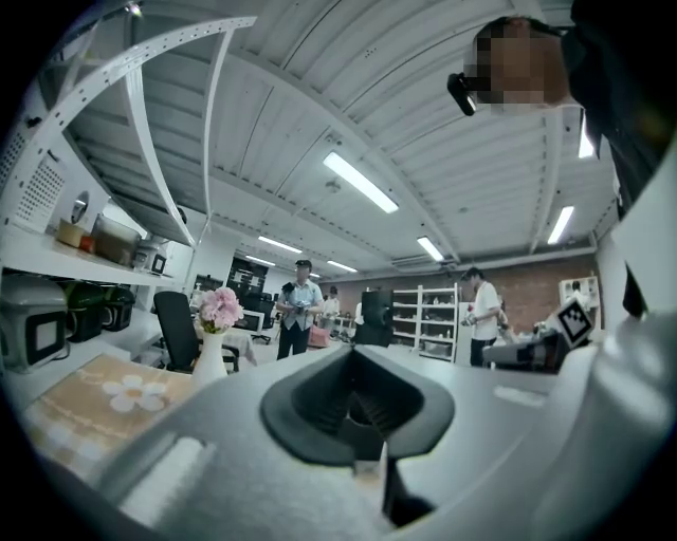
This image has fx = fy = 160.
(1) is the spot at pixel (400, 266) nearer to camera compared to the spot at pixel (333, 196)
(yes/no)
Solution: no
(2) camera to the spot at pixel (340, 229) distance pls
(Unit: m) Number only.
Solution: 3.66
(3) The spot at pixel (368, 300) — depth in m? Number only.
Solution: 4.34
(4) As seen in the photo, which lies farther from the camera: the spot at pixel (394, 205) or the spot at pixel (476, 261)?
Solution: spot at pixel (476, 261)
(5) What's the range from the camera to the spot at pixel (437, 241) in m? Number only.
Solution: 3.56
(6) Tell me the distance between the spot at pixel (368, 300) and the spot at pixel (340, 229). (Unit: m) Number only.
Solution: 2.07
